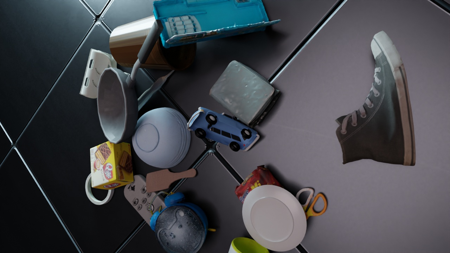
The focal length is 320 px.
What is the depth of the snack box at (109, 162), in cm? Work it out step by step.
Endpoints: (107, 141), (107, 189)
Actual size: about 12.3 cm
Apparent size = 189 - 141 = 48 px
Distance from the camera = focal length * actual size / apparent size = 320 * 12.3 / 48 = 82.0 cm
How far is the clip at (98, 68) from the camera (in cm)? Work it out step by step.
Endpoints: (104, 52), (92, 98)
Actual size: about 12.5 cm
Apparent size = sqrt((104 - 92)^2 + (98 - 52)^2) = 48 px
Distance from the camera = focal length * actual size / apparent size = 320 * 12.5 / 48 = 83.3 cm
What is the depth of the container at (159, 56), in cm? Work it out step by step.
Endpoints: (109, 39), (196, 45)
Actual size: about 20.3 cm
Apparent size = sqrt((196 - 109)^2 + (45 - 39)^2) = 87 px
Distance from the camera = focal length * actual size / apparent size = 320 * 20.3 / 87 = 74.7 cm
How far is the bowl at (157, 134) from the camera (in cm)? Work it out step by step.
Endpoints: (161, 107), (161, 168)
Actual size: about 14.5 cm
Apparent size = 168 - 107 = 61 px
Distance from the camera = focal length * actual size / apparent size = 320 * 14.5 / 61 = 76.1 cm
